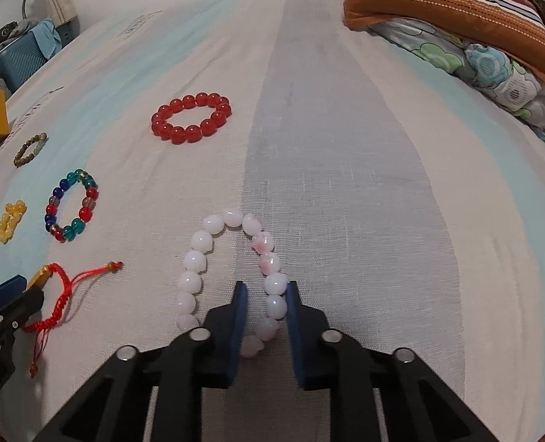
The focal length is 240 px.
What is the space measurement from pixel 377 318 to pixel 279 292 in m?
0.056

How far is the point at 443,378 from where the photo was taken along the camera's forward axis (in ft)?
0.300

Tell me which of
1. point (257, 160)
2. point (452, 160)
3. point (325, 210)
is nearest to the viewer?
point (325, 210)

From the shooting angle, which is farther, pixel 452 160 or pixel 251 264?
pixel 452 160

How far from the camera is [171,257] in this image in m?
0.127

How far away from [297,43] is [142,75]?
282mm

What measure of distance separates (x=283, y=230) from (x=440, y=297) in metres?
0.109

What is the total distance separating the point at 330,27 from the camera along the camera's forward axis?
0.478 metres

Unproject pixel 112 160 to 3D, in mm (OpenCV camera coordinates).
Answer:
(-137, -54, 170)

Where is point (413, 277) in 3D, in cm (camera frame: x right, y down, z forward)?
(8.6, 3.3, 12.5)

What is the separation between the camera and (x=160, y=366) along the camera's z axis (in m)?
0.059

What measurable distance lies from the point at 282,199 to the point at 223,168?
1.89 inches

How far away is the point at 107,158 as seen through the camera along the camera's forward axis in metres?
0.172

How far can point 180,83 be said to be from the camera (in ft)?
0.819

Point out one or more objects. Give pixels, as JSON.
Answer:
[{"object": "white-pink bead bracelet", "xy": [199, 263]}]

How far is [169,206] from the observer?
145mm

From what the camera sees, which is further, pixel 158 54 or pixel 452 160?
pixel 158 54

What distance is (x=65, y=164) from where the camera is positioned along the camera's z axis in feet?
0.558
